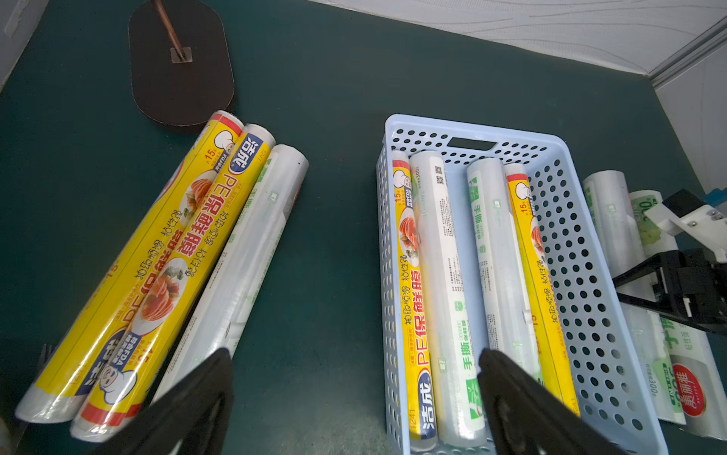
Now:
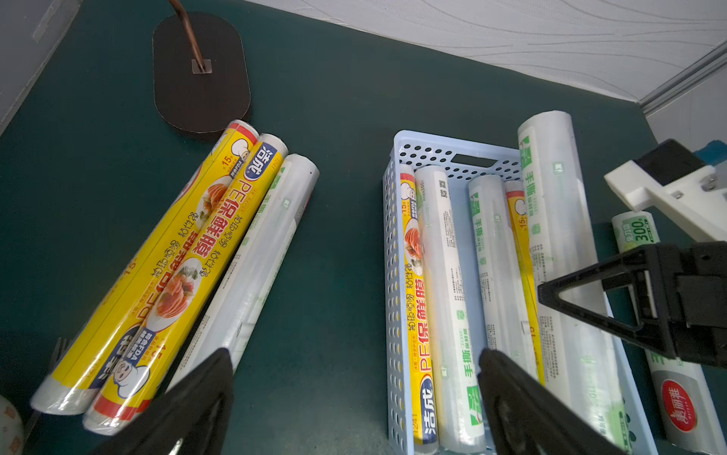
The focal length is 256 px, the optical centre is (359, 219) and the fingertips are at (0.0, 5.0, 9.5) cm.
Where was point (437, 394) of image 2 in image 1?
[436, 388]
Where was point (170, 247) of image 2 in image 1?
[153, 247]
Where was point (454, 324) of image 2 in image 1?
[452, 316]
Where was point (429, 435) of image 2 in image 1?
[427, 430]
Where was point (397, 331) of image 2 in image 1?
[392, 325]
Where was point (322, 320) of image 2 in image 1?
[316, 316]
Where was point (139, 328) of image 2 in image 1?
[124, 332]
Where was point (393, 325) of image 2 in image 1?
[388, 320]
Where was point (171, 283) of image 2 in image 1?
[156, 284]
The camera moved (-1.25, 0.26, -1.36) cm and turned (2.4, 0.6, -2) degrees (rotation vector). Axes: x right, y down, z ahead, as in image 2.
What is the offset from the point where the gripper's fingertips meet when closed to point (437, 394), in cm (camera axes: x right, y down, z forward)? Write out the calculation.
Same point in image 1: (436, 388)
Lens distortion: small
Corrected for the turn = (436, 388) rotated by (-2.4, -0.6, 2) degrees = (429, 406)
Disparity in y = 406 - 394 = 12 px
Pixels from centre = 406 - 219 = 187 px
Depth = (focal length * move down - pixels from centre * move ahead) / disparity = (256 * 0.26 - 187 * (-1.36)) / 12 = (66.56 - (-254.32)) / 12 = 320.88 / 12 = 26.7 cm
Right of the camera ~ 8.3 cm
Down from the camera ~ 17.1 cm
Offset = (right, down, depth) - fingertips = (8.3, 17.1, 26.7) - (0.0, 5.0, 9.5) = (8.3, 12.1, 17.2) cm
Would closing now pinch that exact spot? no
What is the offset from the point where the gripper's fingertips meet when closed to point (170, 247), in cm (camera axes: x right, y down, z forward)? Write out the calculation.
Same point in image 1: (153, 247)
Lens distortion: small
Corrected for the turn = (153, 247) rotated by (-2.4, -0.6, 2) degrees = (146, 251)
Disparity in x = 146 - 170 = -24 px
Pixels from centre = 146 - 359 = -213 px
Depth = (focal length * move right - pixels from centre * move ahead) / disparity = (256 * (-1.25) - (-213) * (-1.36)) / (-24) = (-320 - 289.68) / (-24) = -609.68 / (-24) = 25.4 cm
Right of the camera ~ -18.8 cm
Down from the camera ~ 2.5 cm
Offset = (right, down, depth) - fingertips = (-18.8, 2.5, 25.4) - (0.0, 5.0, 9.5) = (-18.8, -2.5, 15.9) cm
Would closing now pinch that exact spot? no
